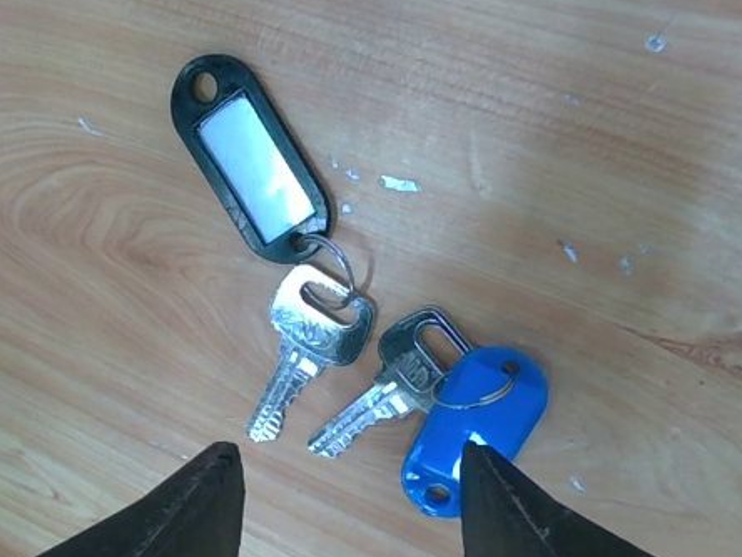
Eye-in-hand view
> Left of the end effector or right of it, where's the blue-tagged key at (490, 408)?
right
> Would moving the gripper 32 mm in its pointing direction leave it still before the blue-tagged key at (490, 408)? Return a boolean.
false
